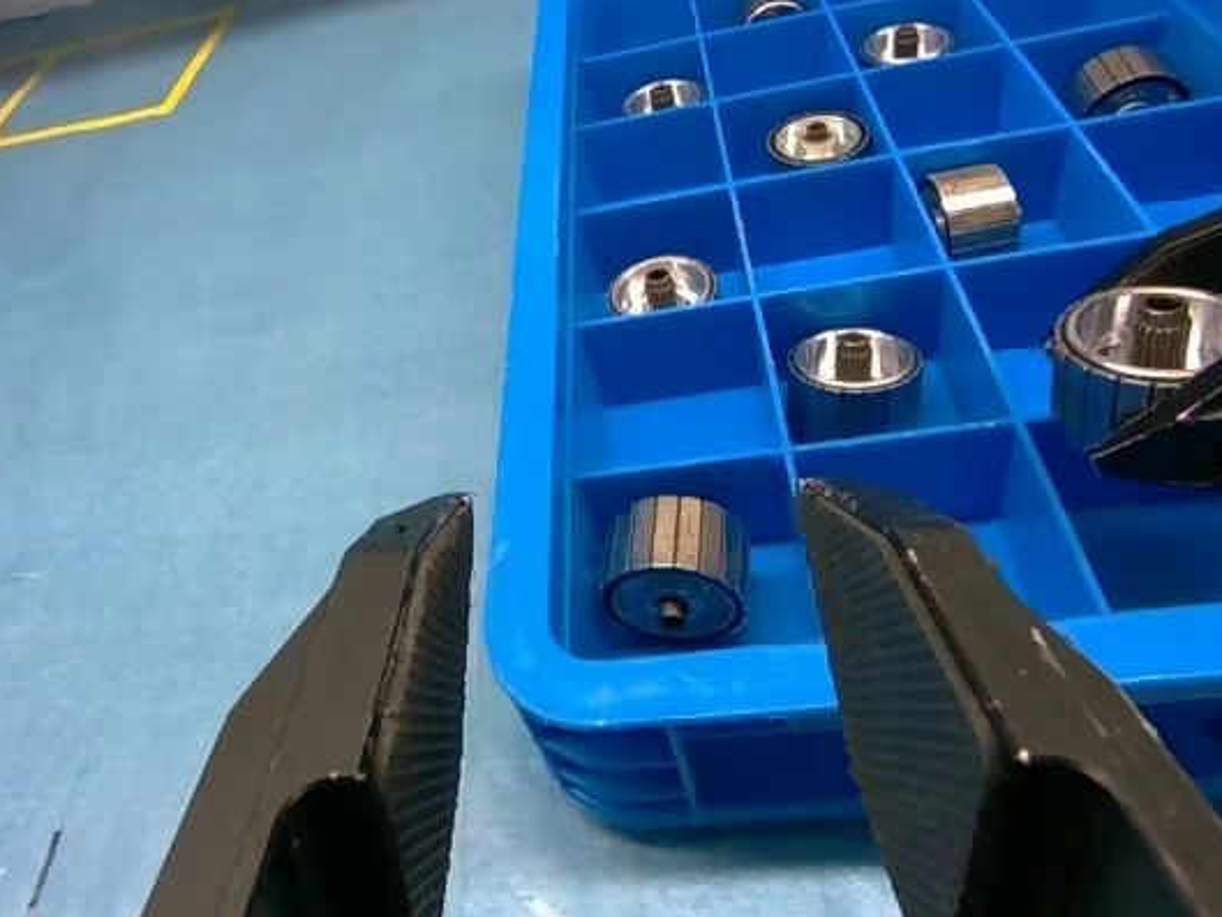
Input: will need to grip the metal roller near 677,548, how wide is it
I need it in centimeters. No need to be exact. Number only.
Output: 3
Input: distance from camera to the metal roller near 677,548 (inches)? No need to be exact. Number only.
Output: 8
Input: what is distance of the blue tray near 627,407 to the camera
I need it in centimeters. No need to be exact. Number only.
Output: 28
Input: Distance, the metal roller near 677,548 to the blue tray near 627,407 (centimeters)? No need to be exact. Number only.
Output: 9
